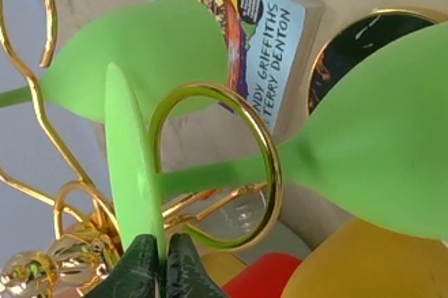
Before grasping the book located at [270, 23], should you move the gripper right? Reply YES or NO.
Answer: YES
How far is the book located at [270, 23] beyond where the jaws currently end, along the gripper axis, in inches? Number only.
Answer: 12.7
